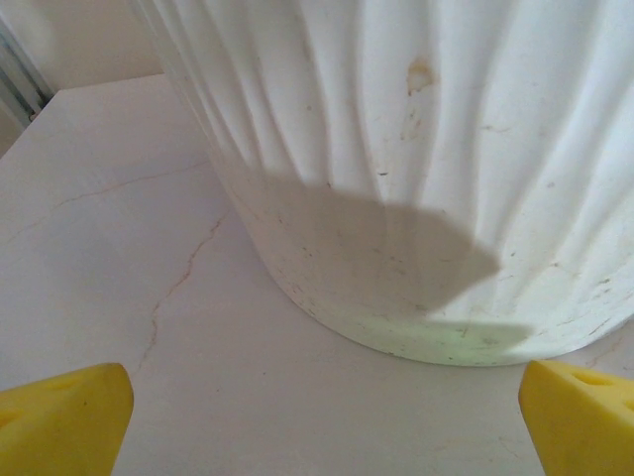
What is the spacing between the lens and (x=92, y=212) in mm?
259

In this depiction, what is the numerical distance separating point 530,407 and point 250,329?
4.82 inches

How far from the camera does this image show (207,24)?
0.217 feet

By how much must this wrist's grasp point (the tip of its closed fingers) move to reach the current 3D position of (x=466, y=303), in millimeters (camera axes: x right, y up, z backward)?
(42, 15, -21)

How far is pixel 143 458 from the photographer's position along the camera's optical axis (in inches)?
5.93

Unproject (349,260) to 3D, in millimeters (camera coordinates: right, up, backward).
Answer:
(9, -6, -111)

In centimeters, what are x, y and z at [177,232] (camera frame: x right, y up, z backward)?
(-8.4, 0.3, -23.3)

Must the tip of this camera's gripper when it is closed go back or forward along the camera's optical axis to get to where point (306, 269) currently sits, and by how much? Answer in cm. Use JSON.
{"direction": "forward", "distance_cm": 3.6}

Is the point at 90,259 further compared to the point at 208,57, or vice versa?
the point at 90,259

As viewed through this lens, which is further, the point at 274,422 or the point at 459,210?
the point at 274,422

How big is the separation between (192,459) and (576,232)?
0.490 ft

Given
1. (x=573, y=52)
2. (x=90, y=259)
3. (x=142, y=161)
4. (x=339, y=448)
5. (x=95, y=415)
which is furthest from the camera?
(x=142, y=161)

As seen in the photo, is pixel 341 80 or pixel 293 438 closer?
pixel 341 80

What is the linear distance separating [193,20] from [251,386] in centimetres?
13.9

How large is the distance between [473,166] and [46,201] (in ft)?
0.992

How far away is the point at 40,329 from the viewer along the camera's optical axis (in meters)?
0.200

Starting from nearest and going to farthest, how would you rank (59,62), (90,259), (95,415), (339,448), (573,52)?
(573,52) → (95,415) → (339,448) → (90,259) → (59,62)

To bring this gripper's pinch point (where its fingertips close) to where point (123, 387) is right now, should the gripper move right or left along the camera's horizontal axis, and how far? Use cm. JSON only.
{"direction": "left", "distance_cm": 4.8}

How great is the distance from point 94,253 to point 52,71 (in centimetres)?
30.1

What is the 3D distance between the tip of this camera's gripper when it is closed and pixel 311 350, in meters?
0.078

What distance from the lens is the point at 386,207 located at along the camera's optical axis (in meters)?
0.088

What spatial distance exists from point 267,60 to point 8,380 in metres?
0.206

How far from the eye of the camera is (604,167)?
0.227 ft

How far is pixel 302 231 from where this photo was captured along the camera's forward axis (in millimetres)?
109

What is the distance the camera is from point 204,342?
0.592ft

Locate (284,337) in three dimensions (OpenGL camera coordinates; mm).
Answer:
(-15, -45, -176)

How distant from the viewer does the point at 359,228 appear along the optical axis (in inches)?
3.84
